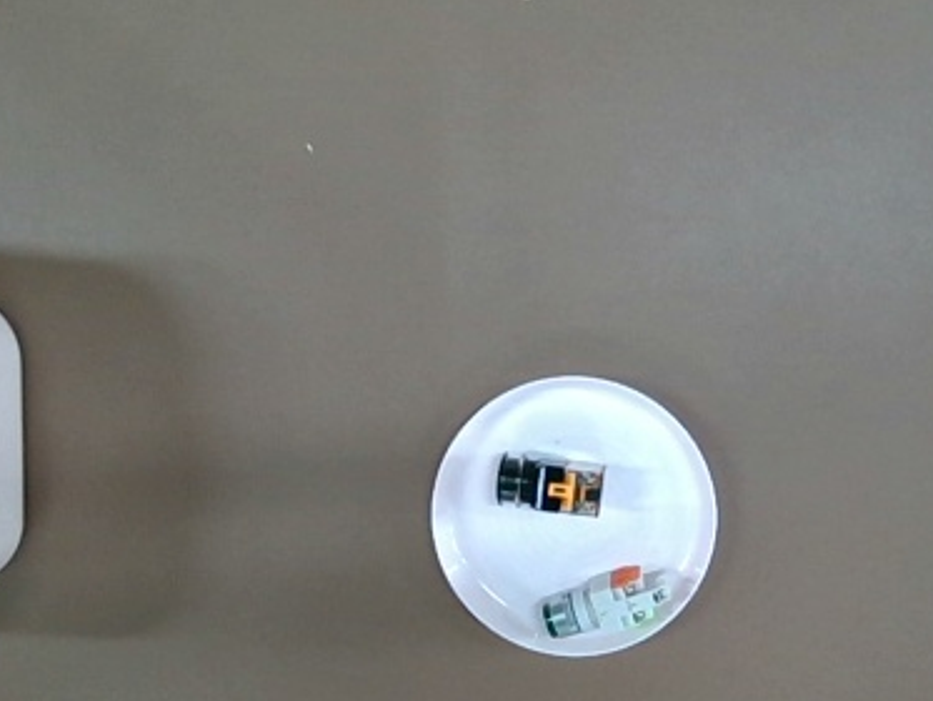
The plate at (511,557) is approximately 0.19 meters in width.
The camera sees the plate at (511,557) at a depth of 0.64 meters.
